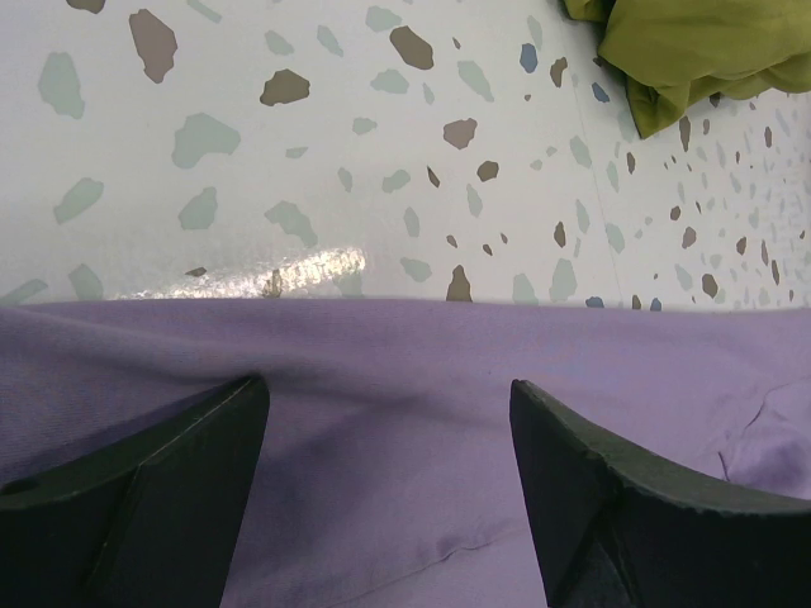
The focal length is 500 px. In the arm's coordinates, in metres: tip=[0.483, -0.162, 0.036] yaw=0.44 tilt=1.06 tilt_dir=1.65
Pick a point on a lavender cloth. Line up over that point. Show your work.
Lavender cloth: pixel (387, 480)
Where the gripper would land: (357, 387)
Offset right in the picture ≈ 0.014 m
Offset up in the picture ≈ -0.032 m
Picture right, in the arm's axes = (cos(yaw), sin(yaw)) = (cos(0.44), sin(0.44)) = (0.905, 0.426)
Picture up, in the arm's axes = (-sin(yaw), cos(yaw)) = (-0.426, 0.905)
Move = offset right × picture right + offset up × picture up = 0.014 × (0.905, 0.426) + (-0.032) × (-0.426, 0.905) = (0.026, -0.023) m
Goal = tip + move = (0.483, -0.162) + (0.026, -0.023) = (0.509, -0.185) m
Distance to move = √(0.026² + (-0.023)²) = 0.035 m
Already lined up (within 0.02 m)? 0.035 ≥ 0.02, so no
